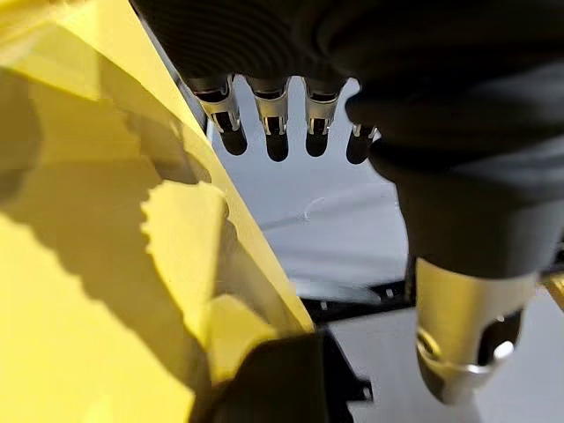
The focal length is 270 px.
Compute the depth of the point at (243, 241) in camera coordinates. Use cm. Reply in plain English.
Measured from the camera, the point at (243, 241) is 19.7 cm away.
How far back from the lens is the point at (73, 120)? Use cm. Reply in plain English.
The camera is separated from the point at (73, 120) by 10.8 cm.
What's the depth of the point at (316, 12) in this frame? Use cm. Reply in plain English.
The point at (316, 12) is at a depth of 5.3 cm.
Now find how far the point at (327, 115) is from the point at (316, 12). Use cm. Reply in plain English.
Between the point at (316, 12) and the point at (327, 115), the distance is 10.3 cm.
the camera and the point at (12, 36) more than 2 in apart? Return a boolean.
true
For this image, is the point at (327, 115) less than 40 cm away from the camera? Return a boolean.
true
